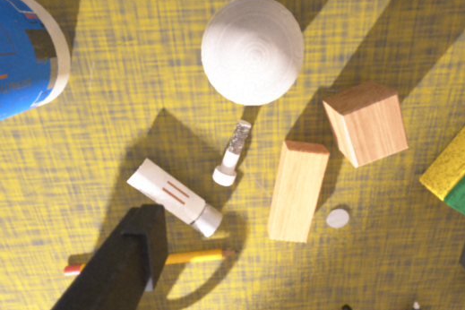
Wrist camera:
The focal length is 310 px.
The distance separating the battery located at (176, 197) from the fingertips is 12.8 centimetres.
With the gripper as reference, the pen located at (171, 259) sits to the left.
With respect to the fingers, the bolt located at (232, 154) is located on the left.
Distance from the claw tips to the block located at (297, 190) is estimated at 10.5 centimetres.
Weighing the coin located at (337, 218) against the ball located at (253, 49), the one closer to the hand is the ball.
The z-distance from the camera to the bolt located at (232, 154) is 21.3 centimetres.
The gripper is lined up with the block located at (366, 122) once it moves 4.1 centimetres right and 2.5 centimetres up.
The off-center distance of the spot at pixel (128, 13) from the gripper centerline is 9.8 centimetres left.
